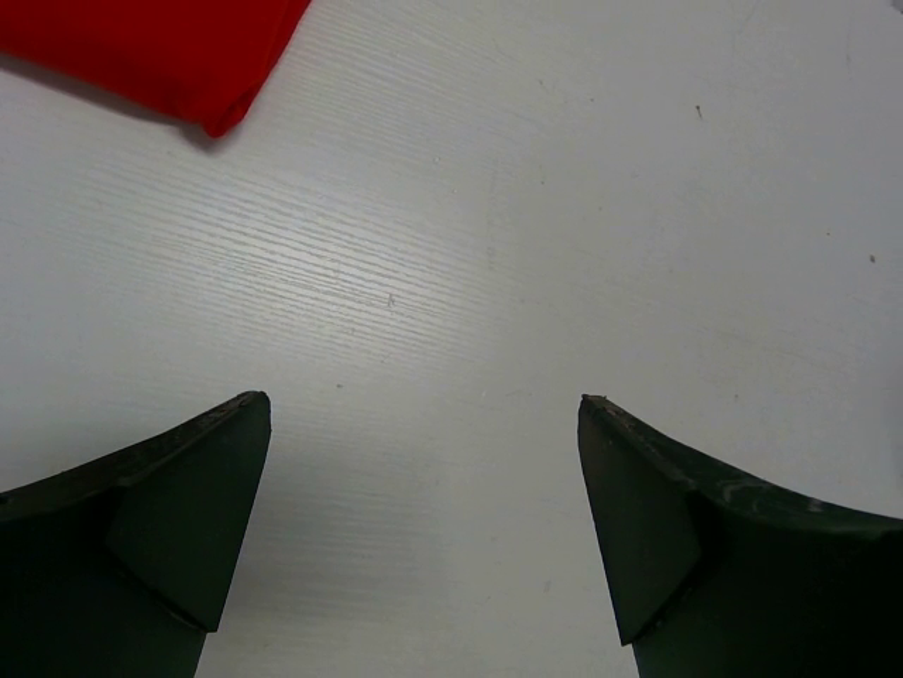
the cloth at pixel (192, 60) side-to-side offset from the gripper axis: 10.3 cm left
remaining TCP advance to the cloth: 16.3 cm
